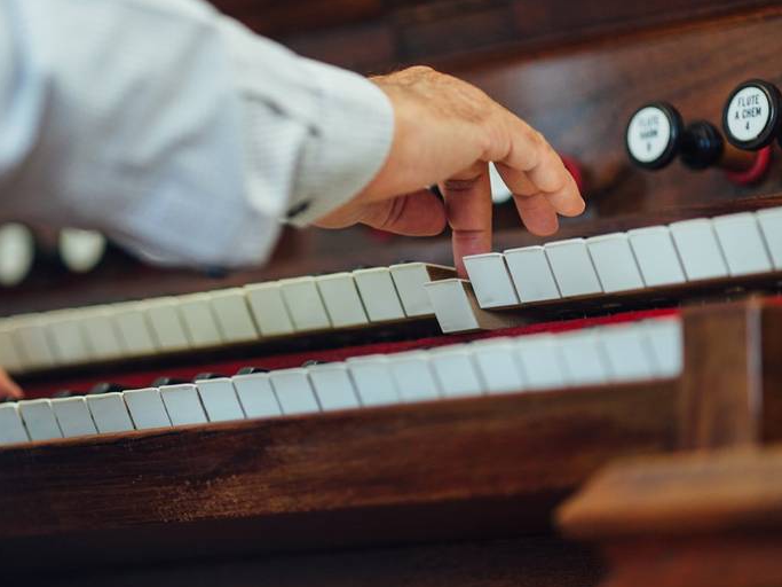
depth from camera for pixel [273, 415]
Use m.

0.945 m.

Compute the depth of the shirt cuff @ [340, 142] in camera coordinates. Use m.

0.925 m.

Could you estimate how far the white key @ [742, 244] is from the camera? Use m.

0.970 m.

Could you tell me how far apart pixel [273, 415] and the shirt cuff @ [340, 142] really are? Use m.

0.139 m.

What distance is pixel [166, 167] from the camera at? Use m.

0.904 m.

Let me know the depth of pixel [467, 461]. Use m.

0.889 m.

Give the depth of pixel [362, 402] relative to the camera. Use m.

0.917 m.

